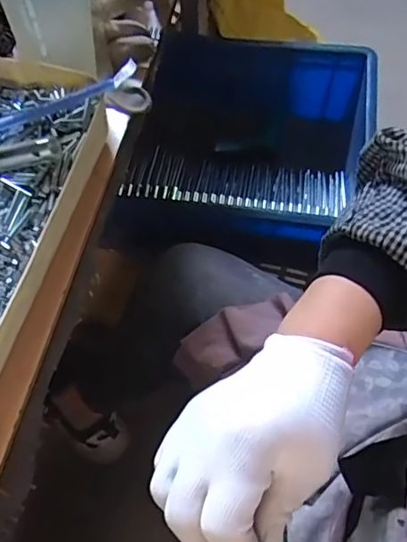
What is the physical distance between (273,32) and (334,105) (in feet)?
1.85

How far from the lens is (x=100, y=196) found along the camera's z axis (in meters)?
0.42

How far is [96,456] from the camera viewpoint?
0.83m

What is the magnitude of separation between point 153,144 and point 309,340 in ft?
2.03

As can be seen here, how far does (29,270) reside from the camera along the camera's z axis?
13.17 inches

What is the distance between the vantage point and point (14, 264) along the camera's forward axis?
1.109 ft

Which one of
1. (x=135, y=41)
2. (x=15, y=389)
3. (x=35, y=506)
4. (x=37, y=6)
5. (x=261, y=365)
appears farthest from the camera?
(x=35, y=506)

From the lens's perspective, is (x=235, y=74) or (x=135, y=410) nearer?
(x=235, y=74)

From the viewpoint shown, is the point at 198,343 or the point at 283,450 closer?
the point at 283,450

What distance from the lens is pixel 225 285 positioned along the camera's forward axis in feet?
1.72

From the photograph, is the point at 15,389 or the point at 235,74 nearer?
the point at 15,389

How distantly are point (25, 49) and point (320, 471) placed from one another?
385mm

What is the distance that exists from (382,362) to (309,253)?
0.911 ft

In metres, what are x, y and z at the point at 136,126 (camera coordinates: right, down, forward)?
(-0.060, -0.131, 0.470)

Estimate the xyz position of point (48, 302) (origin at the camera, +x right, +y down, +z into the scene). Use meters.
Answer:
(-0.106, 0.022, 0.355)

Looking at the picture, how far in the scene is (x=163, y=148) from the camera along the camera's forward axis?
812mm

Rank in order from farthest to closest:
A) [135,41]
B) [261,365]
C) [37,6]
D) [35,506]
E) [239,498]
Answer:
[35,506] → [135,41] → [37,6] → [261,365] → [239,498]

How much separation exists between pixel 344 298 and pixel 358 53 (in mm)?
553

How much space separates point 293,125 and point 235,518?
695 millimetres

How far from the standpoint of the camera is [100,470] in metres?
0.82

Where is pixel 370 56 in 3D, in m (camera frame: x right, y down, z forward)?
(0.240, -0.307, 0.733)

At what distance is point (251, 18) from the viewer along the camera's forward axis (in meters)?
1.22

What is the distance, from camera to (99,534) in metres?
0.77
